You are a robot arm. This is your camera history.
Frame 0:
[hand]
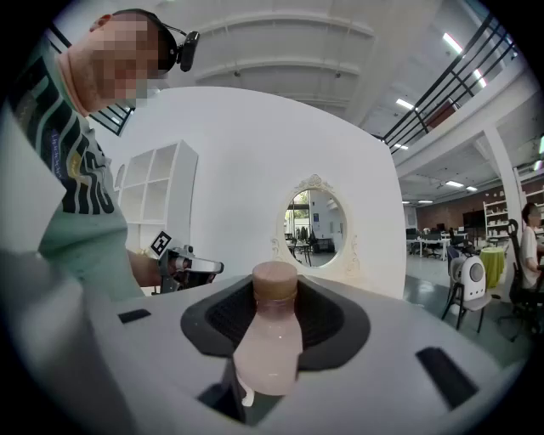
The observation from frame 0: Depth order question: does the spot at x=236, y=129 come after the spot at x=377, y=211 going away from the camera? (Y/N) Y.
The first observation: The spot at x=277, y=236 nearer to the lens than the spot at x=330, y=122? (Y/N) Y.
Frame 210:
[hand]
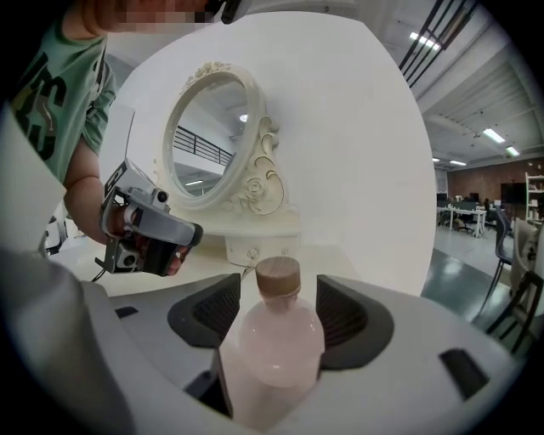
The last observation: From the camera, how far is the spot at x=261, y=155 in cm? 36.9
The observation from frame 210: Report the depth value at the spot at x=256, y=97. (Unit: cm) 34.7
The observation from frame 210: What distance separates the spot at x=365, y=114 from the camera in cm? 30.2
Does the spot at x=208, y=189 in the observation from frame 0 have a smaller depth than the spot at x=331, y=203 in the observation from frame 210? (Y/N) N.
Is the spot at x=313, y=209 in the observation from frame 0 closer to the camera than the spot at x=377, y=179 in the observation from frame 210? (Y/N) N.
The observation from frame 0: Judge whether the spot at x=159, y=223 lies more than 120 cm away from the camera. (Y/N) N.
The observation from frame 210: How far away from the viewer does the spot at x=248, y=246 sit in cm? 28.0
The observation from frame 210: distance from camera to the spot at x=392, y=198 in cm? 31.8
